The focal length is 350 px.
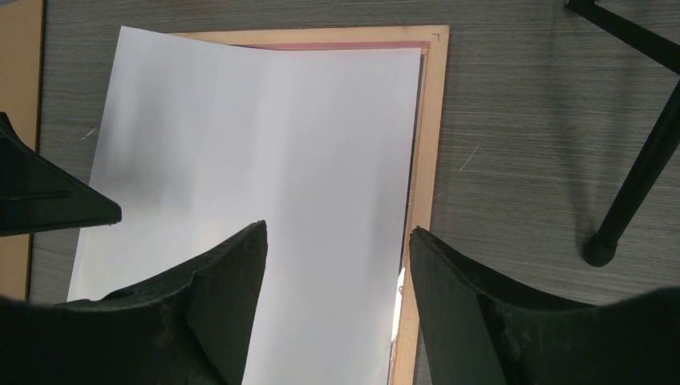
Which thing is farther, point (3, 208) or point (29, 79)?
point (29, 79)

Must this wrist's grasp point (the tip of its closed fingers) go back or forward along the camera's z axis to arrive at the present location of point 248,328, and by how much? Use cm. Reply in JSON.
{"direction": "back", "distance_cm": 2.5}

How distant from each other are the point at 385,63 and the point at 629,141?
21.2 centimetres

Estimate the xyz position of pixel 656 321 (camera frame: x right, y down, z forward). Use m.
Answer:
(0.033, 0.013, 0.036)

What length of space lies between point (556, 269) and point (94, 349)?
0.307 meters

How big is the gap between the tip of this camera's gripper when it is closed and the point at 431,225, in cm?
17.3

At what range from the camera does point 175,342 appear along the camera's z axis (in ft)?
0.230

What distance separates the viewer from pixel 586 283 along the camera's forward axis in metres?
0.268

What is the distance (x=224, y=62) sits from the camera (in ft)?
1.235

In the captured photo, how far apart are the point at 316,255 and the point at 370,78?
6.92 inches

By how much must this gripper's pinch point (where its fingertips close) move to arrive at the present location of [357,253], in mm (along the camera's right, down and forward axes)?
(17, 38, 165)

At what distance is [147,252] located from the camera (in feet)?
1.226

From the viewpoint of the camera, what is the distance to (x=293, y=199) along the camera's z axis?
0.337 meters

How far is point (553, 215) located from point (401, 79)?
0.176 meters

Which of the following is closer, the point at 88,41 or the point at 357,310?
the point at 357,310

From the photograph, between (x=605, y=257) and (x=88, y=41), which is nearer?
(x=605, y=257)

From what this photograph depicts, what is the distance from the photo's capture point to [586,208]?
0.899 feet

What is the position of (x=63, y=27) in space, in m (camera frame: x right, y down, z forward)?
(-0.362, -0.216, 0.447)

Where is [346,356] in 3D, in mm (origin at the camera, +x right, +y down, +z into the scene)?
(3, 144, 306)

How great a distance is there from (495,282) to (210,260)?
78mm

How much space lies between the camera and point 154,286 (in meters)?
0.081

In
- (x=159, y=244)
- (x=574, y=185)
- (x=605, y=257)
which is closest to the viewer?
(x=605, y=257)

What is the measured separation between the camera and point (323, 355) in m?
0.311

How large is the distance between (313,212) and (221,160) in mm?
118

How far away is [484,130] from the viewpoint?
300 millimetres

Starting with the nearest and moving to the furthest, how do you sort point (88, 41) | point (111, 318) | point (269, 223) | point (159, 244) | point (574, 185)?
1. point (111, 318)
2. point (574, 185)
3. point (269, 223)
4. point (159, 244)
5. point (88, 41)

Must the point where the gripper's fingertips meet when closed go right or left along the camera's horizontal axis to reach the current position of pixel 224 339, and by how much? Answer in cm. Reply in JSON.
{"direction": "left", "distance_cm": 3.1}
